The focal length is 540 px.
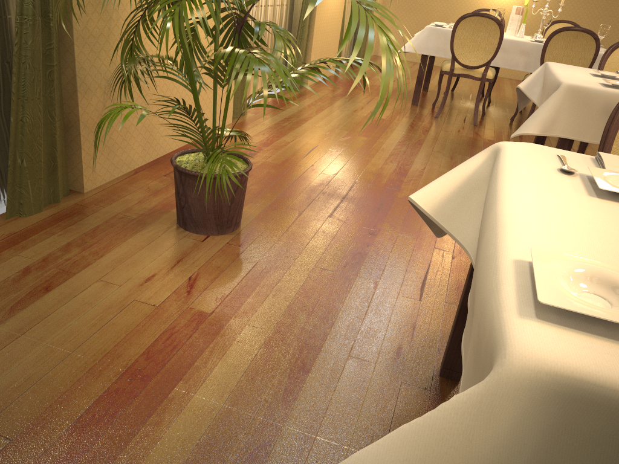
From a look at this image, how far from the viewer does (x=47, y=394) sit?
142 cm

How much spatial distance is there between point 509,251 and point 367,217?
1938mm

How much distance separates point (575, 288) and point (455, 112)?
4987mm

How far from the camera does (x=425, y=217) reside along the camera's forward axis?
5.04 feet

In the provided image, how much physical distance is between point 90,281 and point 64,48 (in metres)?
1.07

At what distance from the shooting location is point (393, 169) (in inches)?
137

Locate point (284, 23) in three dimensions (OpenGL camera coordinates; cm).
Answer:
(-24, 196, -503)

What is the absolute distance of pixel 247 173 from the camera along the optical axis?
2.33 m

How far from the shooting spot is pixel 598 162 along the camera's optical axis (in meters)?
1.31

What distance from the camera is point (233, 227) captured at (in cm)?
239

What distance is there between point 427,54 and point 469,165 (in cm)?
417

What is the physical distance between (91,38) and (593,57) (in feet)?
13.1

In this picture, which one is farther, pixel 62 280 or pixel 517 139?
pixel 517 139

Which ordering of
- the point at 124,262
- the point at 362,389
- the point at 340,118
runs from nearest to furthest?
the point at 362,389, the point at 124,262, the point at 340,118

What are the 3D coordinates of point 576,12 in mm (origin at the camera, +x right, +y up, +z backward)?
(3782, 3114, -7596)

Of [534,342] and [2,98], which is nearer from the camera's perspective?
[534,342]

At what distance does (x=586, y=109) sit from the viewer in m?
2.61

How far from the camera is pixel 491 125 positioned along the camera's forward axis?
16.5ft

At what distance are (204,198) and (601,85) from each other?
2048 mm

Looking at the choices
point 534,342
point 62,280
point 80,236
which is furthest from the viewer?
point 80,236

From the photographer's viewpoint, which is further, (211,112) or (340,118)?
(340,118)

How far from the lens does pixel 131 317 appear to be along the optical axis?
5.76 feet

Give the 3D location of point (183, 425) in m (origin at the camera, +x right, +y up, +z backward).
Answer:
(-0.33, -0.50, -1.38)
